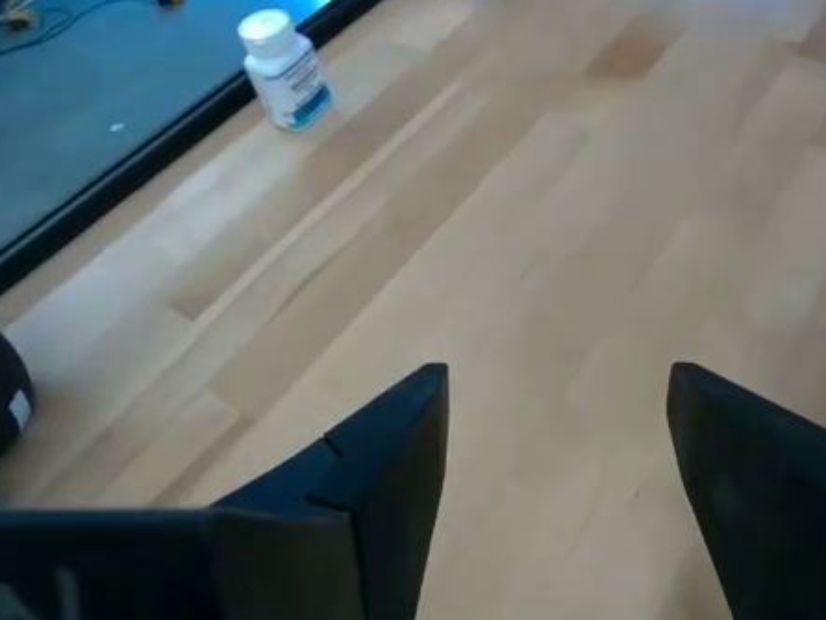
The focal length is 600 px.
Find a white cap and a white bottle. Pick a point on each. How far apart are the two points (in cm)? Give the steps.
White cap: pixel (265, 30), depth: about 44.6 cm
White bottle: pixel (282, 67), depth: about 45.9 cm
Gap in the image plane: about 2.5 cm
Depth gap = 45.9 - 44.6 = 1.3 cm
Distance = sqrt(gap in the image plane^2 + depth gap^2) = sqrt(2.5^2 + 1.3^2) = 2.8 cm
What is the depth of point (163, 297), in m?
0.41
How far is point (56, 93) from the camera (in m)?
2.19
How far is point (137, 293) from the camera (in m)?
0.42
